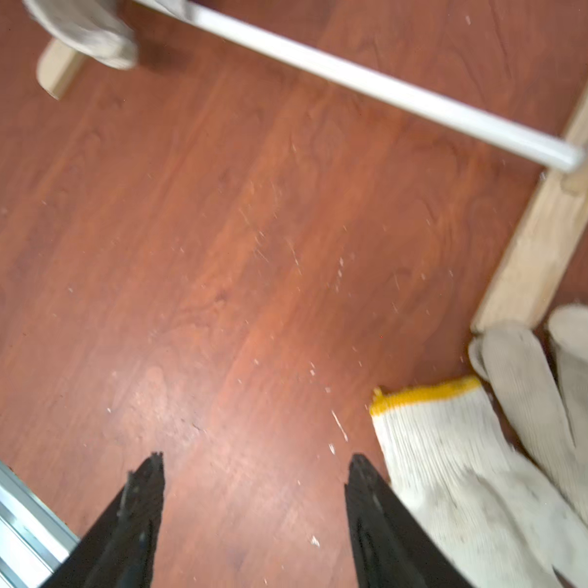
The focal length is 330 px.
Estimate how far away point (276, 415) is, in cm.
23.6
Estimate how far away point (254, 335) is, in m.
0.248
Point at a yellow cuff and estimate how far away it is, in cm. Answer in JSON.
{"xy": [425, 395], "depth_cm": 20.9}
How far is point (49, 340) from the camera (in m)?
0.286
